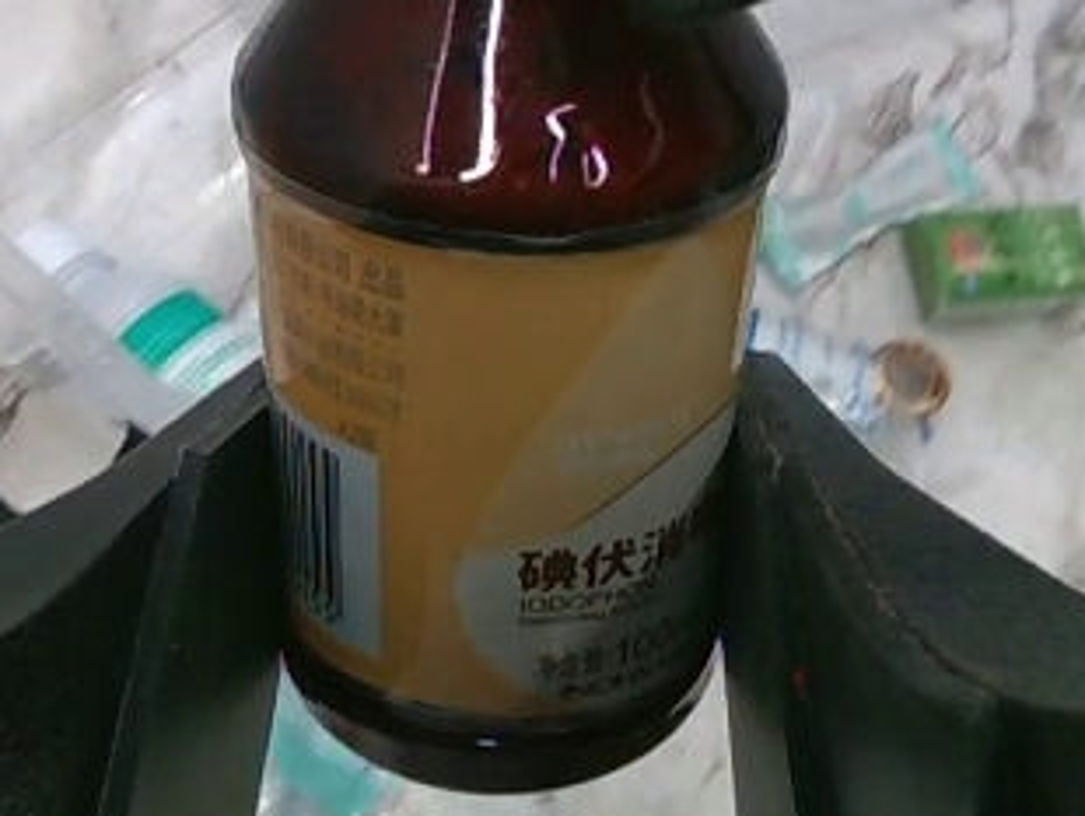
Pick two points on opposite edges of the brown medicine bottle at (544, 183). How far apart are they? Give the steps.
Actual size ≈ 3.9 cm
Endpoints: (253, 183), (764, 183)
Size in the image = 764 - 253 = 511 px
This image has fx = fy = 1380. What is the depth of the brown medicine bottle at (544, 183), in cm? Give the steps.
Depth = focal length * actual size / size in the image = 1380 * 3.9 / 511 = 10.5 cm
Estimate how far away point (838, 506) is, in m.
0.098
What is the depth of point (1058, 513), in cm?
42.1
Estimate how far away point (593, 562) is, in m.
0.111
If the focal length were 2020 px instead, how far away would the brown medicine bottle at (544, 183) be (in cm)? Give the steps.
Depth = focal length * actual size / size in the image = 2020 * 3.9 / 511 = 15.4 cm
